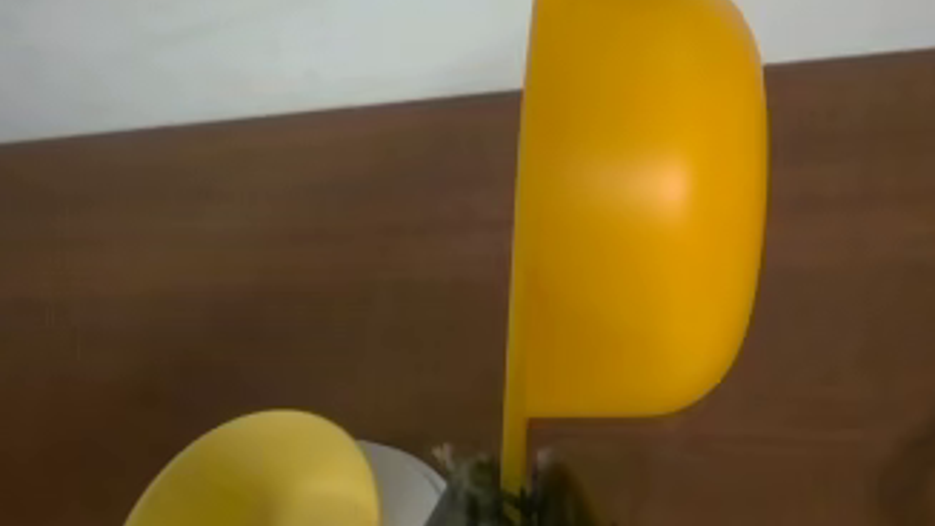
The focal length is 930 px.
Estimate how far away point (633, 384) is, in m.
0.10
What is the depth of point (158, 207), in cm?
65.0
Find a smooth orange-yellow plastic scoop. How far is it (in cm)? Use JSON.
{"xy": [641, 124], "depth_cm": 10.0}
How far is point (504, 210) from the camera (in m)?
0.56
